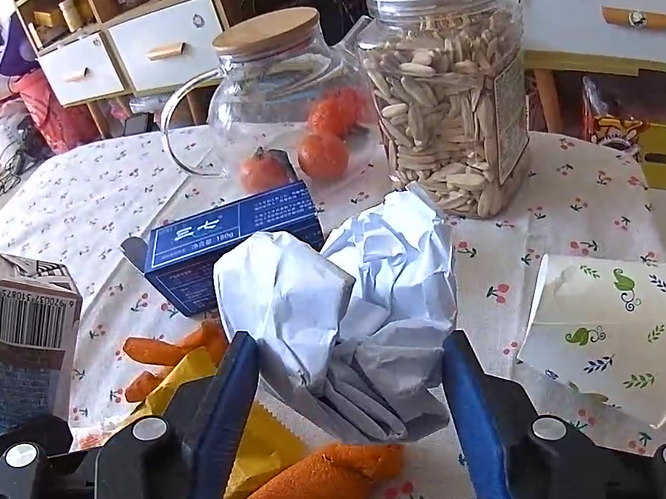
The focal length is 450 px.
- Would shifting the tissue at (x=350, y=323) to the right, in the camera's view, reduce its clearance from the paper cup at (x=615, y=330)?
- yes
- To correct an aim that landed on the tissue at (x=350, y=323) when the paper cup at (x=615, y=330) was the target, which way in the image should it move, left or right?
- right
